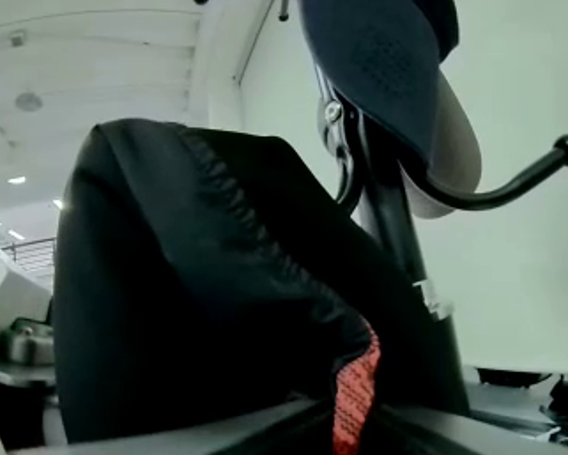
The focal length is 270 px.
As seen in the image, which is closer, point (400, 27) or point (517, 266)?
point (400, 27)

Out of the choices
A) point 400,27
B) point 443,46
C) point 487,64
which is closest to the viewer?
point 400,27

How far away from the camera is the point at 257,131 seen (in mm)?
1581

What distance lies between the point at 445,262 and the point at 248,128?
154.0cm

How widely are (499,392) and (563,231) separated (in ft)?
2.881

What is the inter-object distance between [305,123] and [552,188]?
0.895 metres

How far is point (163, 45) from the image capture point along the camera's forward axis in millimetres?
1856

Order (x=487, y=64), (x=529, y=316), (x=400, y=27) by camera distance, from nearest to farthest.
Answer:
1. (x=400, y=27)
2. (x=529, y=316)
3. (x=487, y=64)

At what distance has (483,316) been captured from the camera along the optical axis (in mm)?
395

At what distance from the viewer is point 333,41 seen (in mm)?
106

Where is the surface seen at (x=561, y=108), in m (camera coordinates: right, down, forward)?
(0.400, -0.204, 0.257)

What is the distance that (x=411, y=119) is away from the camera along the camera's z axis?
12.8cm

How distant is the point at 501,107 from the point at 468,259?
0.959ft

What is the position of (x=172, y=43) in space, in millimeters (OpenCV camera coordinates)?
(-882, -1370, 1858)

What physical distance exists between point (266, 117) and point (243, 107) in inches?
19.66

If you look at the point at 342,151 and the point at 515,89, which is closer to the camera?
the point at 342,151

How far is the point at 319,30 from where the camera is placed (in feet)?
0.345

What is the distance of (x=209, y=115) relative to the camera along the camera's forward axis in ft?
6.017

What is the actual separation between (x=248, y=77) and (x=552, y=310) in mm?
1949

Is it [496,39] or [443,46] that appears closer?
[443,46]

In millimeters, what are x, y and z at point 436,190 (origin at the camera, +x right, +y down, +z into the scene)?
(88, -24, 141)

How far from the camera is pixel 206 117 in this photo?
198.3cm

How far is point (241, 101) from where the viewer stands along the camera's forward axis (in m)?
1.874
